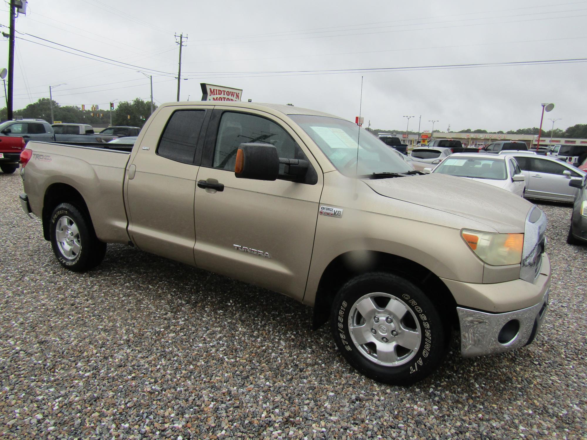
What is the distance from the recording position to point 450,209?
8.08ft

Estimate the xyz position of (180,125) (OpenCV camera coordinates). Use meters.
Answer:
(-1.02, -0.85, 3.63)

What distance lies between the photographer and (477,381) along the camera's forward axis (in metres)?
2.81

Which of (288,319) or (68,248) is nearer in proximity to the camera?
(288,319)

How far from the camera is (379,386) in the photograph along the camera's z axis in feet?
8.87

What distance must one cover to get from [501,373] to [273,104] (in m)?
2.72

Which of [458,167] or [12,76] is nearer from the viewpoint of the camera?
[458,167]

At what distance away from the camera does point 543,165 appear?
1188 cm

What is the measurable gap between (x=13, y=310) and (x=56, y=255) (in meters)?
1.04

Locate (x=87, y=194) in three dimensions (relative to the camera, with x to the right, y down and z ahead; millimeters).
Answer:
(-2069, -258, 4043)

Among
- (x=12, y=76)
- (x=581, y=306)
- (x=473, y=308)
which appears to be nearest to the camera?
(x=473, y=308)

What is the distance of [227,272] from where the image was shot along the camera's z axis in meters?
3.32

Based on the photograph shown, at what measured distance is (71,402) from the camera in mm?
2441

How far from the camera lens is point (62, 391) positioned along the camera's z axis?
2.54 m

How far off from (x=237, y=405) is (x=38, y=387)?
128cm

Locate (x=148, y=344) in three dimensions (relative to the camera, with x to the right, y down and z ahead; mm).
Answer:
(-1118, 962, 3107)

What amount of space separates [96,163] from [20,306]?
1.50 meters

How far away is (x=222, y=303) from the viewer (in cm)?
386

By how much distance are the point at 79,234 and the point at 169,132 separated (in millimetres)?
1597

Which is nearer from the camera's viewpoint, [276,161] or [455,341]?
[276,161]

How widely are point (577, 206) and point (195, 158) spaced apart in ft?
21.2

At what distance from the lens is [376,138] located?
3934 mm

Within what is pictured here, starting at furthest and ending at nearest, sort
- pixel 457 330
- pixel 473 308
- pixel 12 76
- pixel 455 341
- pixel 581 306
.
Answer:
pixel 12 76 → pixel 581 306 → pixel 455 341 → pixel 457 330 → pixel 473 308
